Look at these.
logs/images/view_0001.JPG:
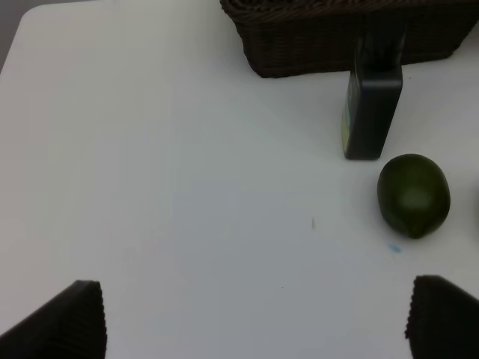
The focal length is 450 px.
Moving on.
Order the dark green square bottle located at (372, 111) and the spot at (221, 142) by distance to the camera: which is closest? the dark green square bottle located at (372, 111)
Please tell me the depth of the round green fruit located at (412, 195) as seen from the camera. 14.5 inches
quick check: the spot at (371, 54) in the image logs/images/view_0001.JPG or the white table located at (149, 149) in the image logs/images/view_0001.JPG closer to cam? the spot at (371, 54) in the image logs/images/view_0001.JPG
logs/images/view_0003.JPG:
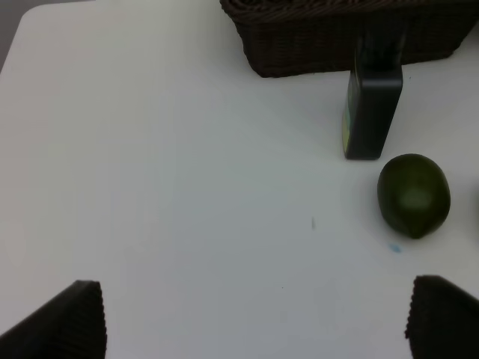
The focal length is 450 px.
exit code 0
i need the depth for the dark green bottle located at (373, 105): 15.0 inches
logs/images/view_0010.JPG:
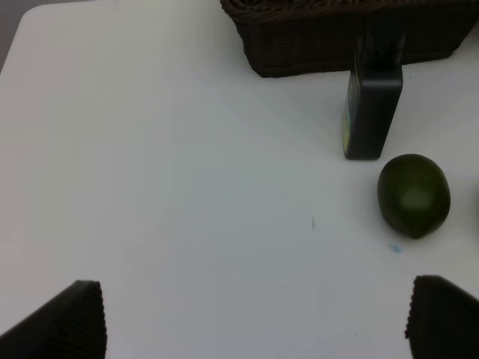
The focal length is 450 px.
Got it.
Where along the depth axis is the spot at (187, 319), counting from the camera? 14.3 inches
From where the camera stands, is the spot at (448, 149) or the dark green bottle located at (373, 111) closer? the dark green bottle located at (373, 111)
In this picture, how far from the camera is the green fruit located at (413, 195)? 14.5 inches
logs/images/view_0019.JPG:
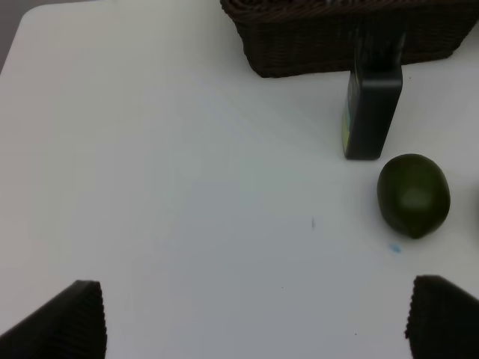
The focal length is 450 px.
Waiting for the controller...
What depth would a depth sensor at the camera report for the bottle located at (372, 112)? 15.3 inches
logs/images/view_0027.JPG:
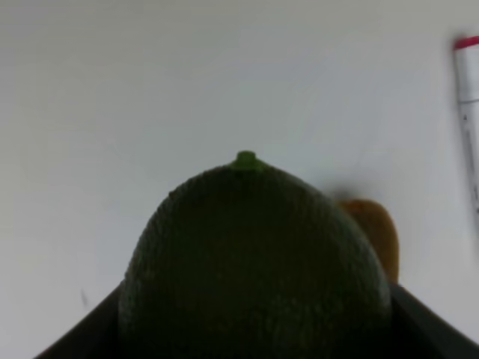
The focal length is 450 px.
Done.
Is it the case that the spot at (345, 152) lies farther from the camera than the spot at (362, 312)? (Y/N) Y
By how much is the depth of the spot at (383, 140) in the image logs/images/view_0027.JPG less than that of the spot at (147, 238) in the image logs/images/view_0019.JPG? 4.5 inches
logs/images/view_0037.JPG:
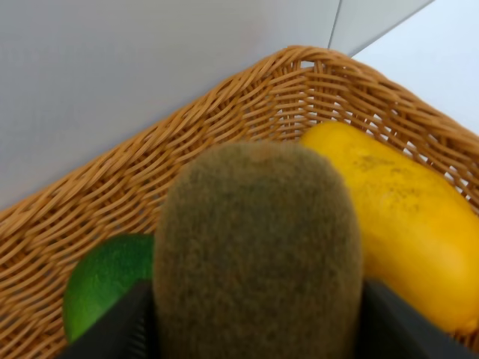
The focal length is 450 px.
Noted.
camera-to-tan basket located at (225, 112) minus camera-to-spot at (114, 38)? 2.3 inches
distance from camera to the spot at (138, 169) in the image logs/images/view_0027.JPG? 10.8 inches
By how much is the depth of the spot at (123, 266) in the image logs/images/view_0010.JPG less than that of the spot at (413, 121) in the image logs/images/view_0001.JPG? 3.2 inches
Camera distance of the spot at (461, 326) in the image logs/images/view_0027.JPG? 12.6 inches
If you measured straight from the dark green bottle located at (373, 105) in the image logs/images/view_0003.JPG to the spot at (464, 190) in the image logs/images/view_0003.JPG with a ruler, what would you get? 5.0 inches
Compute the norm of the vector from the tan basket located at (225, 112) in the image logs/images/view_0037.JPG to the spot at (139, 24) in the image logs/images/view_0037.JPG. 3.1 inches
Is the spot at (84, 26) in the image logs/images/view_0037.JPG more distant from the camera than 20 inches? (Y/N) N
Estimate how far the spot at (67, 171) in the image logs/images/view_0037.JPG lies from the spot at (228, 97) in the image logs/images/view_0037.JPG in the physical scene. 4.2 inches
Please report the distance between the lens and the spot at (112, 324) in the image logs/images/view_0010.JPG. 4.7 inches
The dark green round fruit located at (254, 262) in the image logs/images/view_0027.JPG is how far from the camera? 3.1 inches
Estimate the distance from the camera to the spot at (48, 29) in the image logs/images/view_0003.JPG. 22.9 inches
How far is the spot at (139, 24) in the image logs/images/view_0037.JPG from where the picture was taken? 9.4 inches
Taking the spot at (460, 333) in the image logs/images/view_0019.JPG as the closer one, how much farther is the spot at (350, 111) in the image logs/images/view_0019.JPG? 12.9 inches
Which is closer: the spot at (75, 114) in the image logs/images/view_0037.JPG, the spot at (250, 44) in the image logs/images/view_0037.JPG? the spot at (75, 114) in the image logs/images/view_0037.JPG
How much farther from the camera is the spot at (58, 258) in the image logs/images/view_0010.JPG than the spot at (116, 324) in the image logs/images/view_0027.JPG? 11.9 inches
